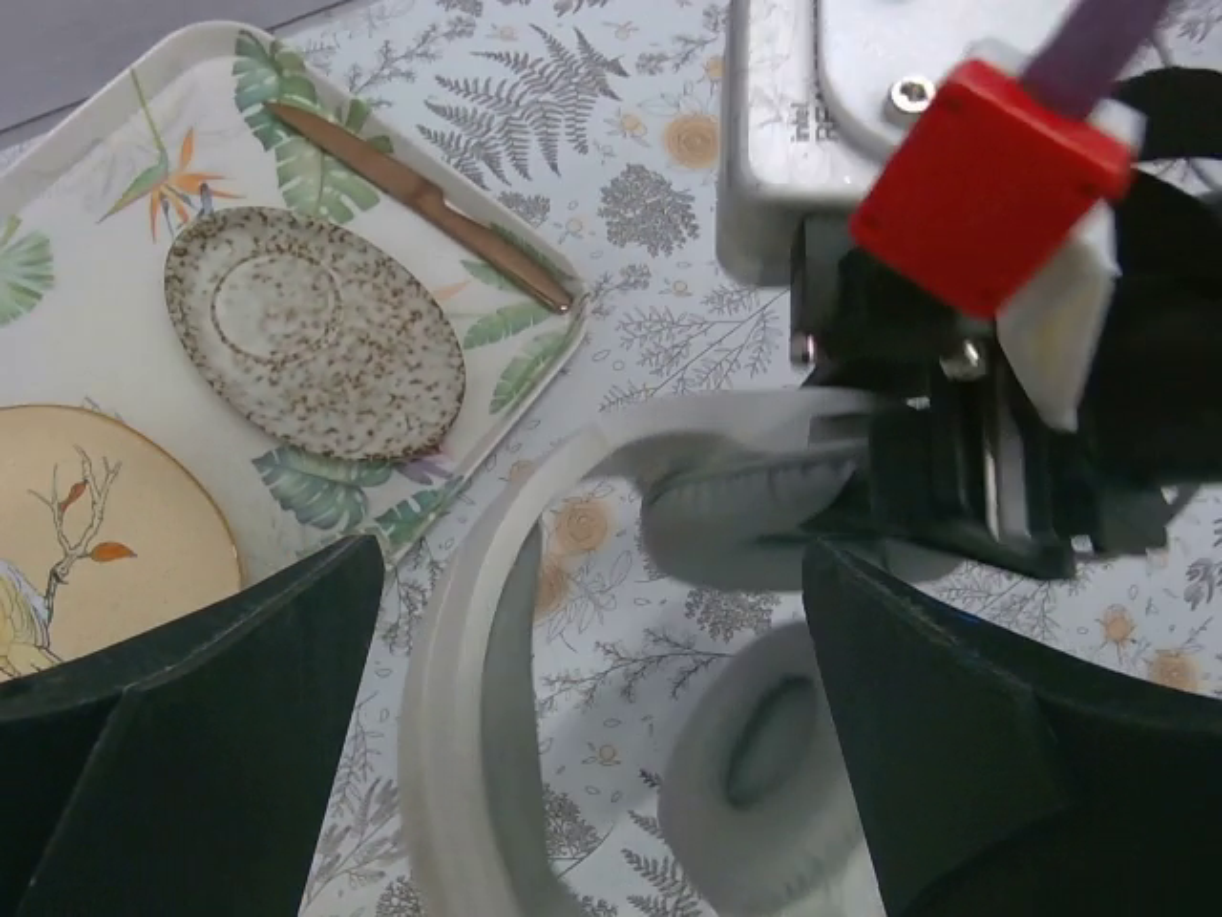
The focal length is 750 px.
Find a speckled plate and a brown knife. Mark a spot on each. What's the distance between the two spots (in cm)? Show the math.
Speckled plate: pixel (316, 335), depth ~ 40.0 cm
Brown knife: pixel (421, 182), depth ~ 43.5 cm
Offset across the image ~ 10.7 cm
Depth offset = 43.5 - 40.0 = 3.5 cm
Total distance = sqrt(offset across the image**2 + depth offset**2) = sqrt(10.7**2 + 3.5**2) = 11.3 cm
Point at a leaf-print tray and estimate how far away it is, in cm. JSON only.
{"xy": [115, 134], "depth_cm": 42.9}
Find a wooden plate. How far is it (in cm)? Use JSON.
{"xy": [96, 545], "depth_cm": 36.2}
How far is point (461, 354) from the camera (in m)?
0.401
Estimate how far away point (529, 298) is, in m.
0.425
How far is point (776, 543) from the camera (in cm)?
22.5
